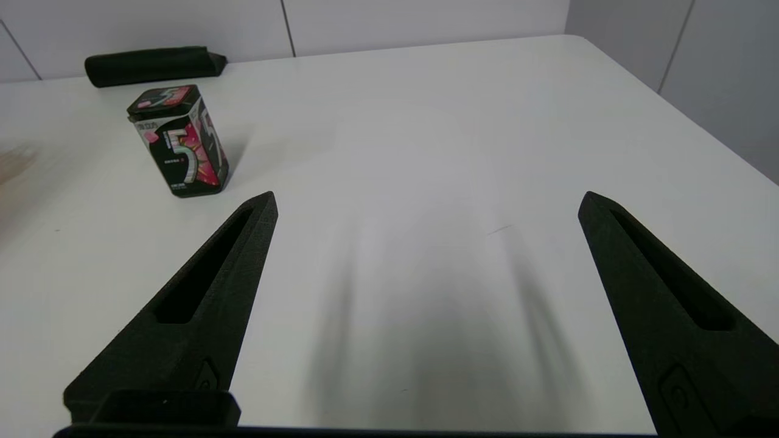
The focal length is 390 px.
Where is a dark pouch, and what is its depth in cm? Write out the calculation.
Pixel: (155, 64)
Edges: (86, 72), (226, 58)
Size in pixels = sqrt((226 - 86)**2 + (72 - 58)**2) = 141 px
Physical size ~ 18.1 cm
Depth = focal length * physical size / size in pixels = 390 * 18.1 / 141 = 50.1 cm
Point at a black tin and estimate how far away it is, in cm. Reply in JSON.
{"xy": [178, 142], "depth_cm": 28.6}
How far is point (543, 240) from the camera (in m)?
0.260
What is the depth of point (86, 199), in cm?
32.7
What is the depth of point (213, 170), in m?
0.310
